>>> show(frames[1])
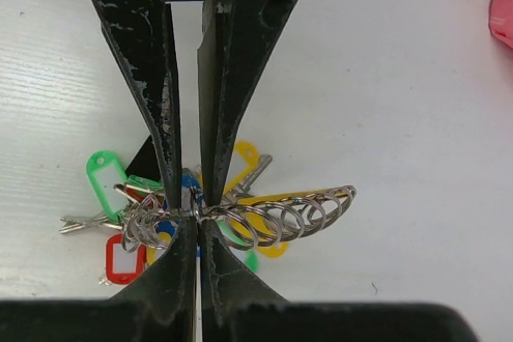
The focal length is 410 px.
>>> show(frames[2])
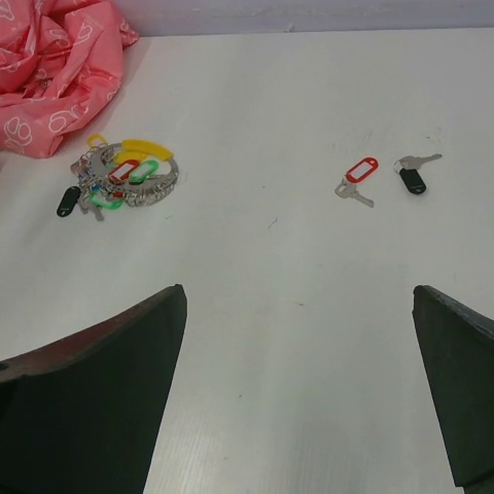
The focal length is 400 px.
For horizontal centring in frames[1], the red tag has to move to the right.
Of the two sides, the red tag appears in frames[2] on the right.
